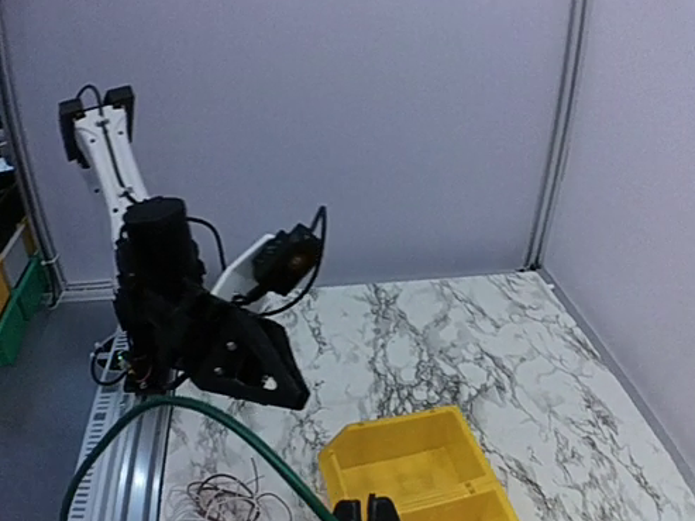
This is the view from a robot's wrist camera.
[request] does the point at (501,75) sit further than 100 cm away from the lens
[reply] no
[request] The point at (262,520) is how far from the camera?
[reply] 51.0 cm
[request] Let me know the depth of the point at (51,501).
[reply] 49.8 cm
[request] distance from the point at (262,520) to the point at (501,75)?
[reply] 81.9 cm
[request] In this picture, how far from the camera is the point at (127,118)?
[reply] 52.5 cm
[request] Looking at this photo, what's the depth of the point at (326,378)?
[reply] 71.8 cm
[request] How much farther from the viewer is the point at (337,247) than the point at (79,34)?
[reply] 29.3 cm
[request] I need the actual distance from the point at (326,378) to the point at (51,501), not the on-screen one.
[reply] 43.9 cm
